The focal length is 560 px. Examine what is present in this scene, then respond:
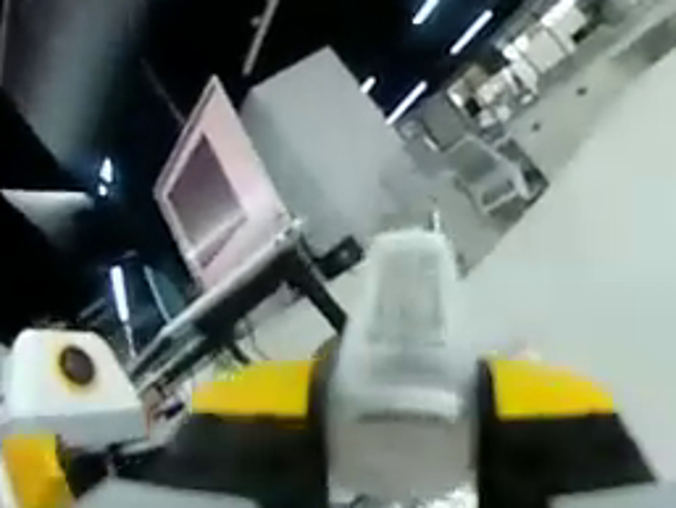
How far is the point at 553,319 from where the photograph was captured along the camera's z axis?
342 mm

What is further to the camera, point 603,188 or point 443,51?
point 443,51

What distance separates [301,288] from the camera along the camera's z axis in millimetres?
912

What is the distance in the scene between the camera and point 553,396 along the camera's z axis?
9.5 centimetres

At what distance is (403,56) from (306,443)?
5.536m

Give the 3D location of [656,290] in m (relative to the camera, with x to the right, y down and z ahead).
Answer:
(0.165, 0.027, 0.258)

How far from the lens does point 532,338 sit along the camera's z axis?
0.344 metres

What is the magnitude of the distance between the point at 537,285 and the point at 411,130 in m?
4.984

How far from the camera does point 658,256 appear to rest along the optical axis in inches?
11.25

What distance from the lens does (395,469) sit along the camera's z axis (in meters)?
0.103

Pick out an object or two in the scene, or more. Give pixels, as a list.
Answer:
- clear cap (406, 319)

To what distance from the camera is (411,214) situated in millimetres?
4618

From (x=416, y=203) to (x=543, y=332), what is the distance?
14.042 ft

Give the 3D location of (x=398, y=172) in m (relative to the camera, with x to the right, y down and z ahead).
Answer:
(0.509, -0.686, 4.605)

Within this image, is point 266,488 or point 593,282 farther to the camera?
point 593,282

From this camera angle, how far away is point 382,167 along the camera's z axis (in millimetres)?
4844

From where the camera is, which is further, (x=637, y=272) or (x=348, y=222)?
(x=348, y=222)

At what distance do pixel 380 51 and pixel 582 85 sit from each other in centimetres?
303.2
